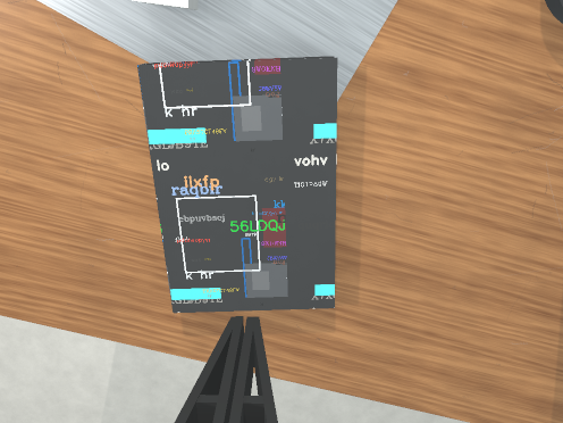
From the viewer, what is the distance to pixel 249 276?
0.369 metres

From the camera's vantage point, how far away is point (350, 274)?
0.394 metres

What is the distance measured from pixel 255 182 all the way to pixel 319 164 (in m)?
0.049

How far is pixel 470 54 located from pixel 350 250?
17.7 cm

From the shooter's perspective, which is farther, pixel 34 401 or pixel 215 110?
pixel 34 401

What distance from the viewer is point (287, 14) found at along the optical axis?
0.316 m

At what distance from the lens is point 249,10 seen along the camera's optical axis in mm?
315

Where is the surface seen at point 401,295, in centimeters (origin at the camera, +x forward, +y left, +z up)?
(40.2, -10.6, -7.4)

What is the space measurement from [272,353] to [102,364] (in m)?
1.360

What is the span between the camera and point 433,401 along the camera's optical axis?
0.448 metres

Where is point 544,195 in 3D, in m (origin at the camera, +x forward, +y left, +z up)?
(0.368, -0.213, 0.013)

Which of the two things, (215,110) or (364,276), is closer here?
(215,110)

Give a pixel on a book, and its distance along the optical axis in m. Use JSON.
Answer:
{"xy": [245, 180], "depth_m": 0.339}

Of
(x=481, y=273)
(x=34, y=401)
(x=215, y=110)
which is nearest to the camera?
(x=215, y=110)

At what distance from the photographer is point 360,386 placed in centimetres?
44.0

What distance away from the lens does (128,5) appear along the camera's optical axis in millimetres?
313

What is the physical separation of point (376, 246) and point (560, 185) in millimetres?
153

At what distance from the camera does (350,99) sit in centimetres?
33.9
